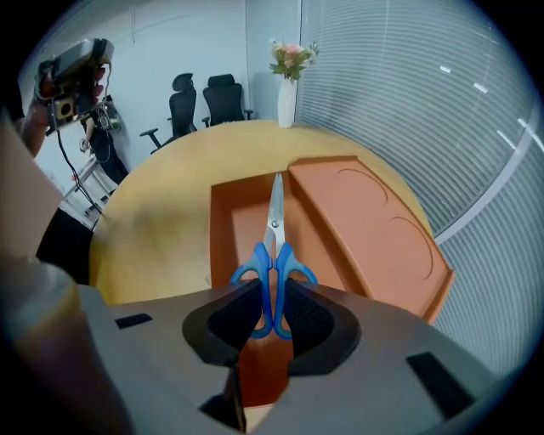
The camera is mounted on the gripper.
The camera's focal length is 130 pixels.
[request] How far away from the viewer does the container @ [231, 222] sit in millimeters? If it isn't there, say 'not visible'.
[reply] 205
